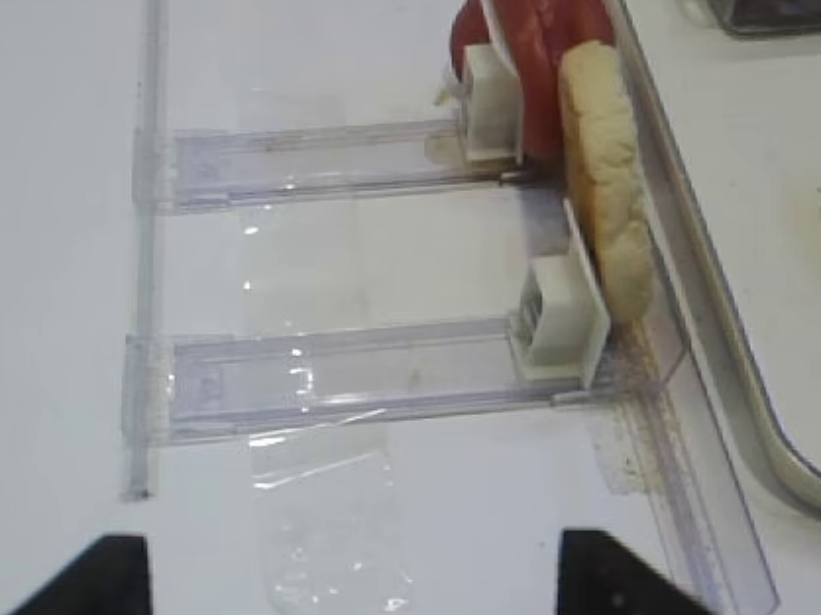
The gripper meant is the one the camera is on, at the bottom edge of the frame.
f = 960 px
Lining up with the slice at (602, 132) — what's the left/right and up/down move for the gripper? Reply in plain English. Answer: 7.2 centimeters to the right and 3.5 centimeters up to line up with the slice at (602, 132).
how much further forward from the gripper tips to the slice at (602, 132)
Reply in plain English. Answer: 17.4 centimeters or so.
